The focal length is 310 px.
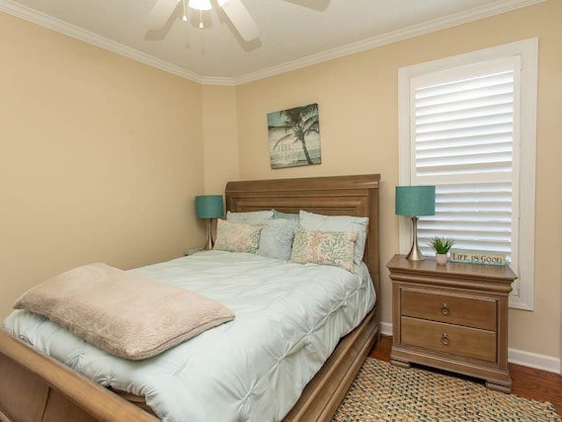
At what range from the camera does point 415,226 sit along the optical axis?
250cm

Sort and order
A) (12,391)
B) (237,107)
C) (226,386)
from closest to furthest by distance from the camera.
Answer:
(226,386), (12,391), (237,107)

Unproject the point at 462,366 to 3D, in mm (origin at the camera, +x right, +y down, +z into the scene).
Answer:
(1251, 1067, 2119)

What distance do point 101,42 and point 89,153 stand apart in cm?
98

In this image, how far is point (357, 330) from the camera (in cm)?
228

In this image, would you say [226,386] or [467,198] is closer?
[226,386]

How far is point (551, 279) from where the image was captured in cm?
222

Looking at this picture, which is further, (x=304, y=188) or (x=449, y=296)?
(x=304, y=188)

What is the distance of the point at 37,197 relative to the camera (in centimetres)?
231

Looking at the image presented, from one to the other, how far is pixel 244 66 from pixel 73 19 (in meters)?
1.55

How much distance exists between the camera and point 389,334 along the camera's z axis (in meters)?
2.86

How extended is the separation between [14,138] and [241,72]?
2.22 m

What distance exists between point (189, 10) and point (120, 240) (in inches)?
79.2

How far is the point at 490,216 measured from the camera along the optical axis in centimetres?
238

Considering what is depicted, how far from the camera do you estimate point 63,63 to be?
2.46 meters

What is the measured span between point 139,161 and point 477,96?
9.84ft

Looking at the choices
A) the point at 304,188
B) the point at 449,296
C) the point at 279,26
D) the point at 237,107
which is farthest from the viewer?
the point at 237,107

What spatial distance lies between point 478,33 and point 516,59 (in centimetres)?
35

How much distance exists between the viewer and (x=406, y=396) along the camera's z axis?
1.98 meters

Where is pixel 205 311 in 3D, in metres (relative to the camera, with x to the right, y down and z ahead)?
(-0.32, 0.43, 1.32)

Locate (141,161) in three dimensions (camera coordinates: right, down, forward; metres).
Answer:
(-1.36, -0.48, 3.04)

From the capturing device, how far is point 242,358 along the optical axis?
3.93 ft

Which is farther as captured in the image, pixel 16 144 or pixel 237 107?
pixel 237 107
